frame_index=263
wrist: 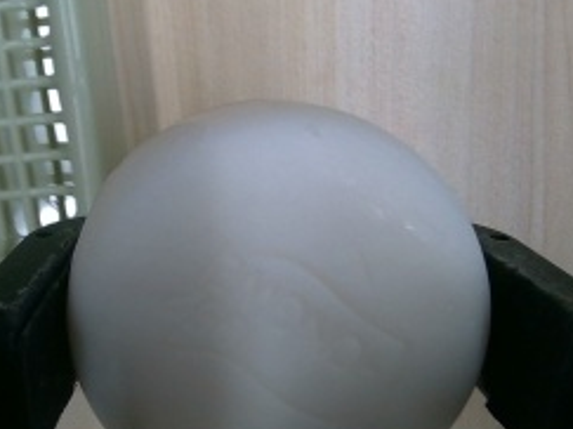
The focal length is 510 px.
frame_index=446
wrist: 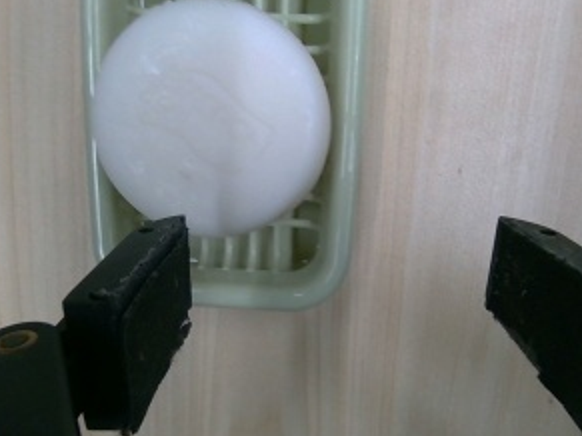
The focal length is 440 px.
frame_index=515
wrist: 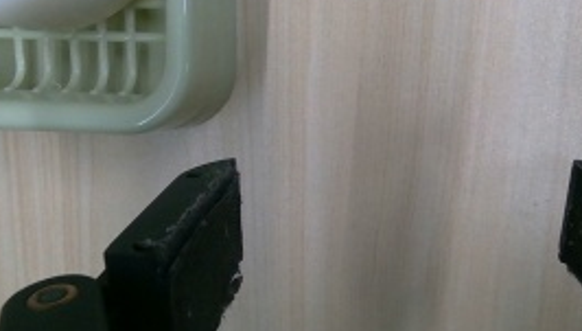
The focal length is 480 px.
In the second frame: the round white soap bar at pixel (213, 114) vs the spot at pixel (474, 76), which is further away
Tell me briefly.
The spot at pixel (474, 76) is deeper.
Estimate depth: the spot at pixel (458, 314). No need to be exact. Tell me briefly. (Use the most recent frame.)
Somewhere near 16cm.
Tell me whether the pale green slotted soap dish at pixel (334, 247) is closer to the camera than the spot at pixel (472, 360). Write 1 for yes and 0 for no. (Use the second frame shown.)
1
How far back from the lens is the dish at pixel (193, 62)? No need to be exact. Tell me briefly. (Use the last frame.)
It's 13cm away.
